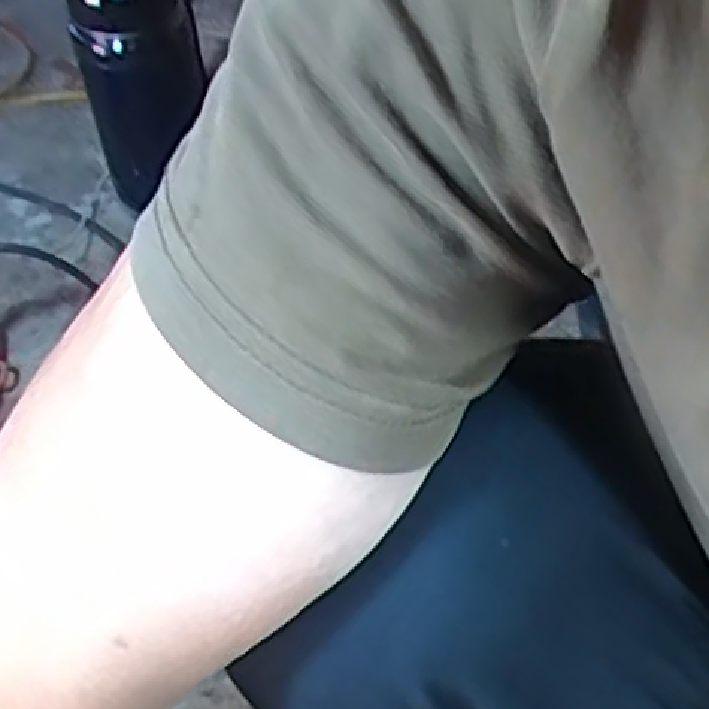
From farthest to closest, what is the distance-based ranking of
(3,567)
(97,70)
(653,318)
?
(97,70) → (3,567) → (653,318)

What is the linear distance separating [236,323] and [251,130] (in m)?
0.038

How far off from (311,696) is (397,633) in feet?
0.089

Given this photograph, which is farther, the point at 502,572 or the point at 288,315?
the point at 502,572

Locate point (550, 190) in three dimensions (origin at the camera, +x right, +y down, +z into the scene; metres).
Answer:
(0.036, -0.030, 0.180)

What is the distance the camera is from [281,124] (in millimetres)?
189

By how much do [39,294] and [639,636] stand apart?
27.74 inches

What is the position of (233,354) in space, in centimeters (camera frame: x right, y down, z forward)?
(-2.4, 0.0, 19.2)

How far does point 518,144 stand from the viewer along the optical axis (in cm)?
17.8

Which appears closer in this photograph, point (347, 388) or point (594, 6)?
point (594, 6)

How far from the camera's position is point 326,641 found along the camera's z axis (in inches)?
8.19

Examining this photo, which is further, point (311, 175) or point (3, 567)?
point (3, 567)

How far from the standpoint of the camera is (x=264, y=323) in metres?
0.190

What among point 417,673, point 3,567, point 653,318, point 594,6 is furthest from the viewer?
point 3,567

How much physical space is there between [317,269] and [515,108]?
47 mm

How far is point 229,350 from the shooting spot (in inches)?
7.57

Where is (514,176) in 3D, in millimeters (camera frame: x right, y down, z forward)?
(29, -33, 180)

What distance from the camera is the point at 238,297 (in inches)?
7.54

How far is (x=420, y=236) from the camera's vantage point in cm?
18.5

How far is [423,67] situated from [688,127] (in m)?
0.047

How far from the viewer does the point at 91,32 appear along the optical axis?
0.767 meters

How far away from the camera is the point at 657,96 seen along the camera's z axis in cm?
16.7

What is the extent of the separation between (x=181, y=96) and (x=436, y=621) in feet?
2.213
